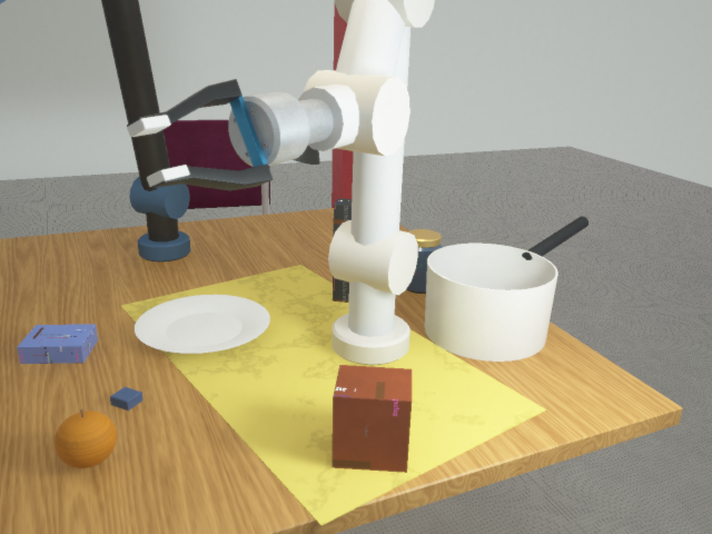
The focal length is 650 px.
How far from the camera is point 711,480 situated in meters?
1.876

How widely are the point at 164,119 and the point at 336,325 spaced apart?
48.8 centimetres

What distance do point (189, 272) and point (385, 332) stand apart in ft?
1.553

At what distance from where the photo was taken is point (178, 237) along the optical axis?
1315mm

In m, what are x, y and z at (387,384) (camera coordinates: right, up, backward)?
(0.035, -0.129, -0.709)

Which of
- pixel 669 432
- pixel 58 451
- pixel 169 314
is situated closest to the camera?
pixel 58 451

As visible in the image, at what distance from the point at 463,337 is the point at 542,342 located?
13.0 centimetres

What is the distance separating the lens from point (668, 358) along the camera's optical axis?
255.1 cm

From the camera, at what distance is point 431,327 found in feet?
3.274

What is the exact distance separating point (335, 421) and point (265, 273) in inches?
23.07

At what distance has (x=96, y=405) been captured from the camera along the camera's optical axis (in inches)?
32.55

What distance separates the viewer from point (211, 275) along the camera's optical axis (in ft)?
4.027

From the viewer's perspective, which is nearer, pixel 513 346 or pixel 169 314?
pixel 513 346

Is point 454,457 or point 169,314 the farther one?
point 169,314

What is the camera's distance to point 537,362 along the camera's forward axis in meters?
0.950

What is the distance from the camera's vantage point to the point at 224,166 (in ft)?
8.142

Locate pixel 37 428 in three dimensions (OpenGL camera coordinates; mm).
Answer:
(-375, -191, -780)

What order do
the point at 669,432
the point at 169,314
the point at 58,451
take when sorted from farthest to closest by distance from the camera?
the point at 669,432
the point at 169,314
the point at 58,451

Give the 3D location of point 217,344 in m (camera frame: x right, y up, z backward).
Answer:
(-0.205, -0.114, -0.969)

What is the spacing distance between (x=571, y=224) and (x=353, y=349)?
18.67 inches

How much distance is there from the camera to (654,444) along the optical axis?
79.95 inches

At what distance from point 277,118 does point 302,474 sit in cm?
37.9

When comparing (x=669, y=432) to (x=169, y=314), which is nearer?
(x=169, y=314)
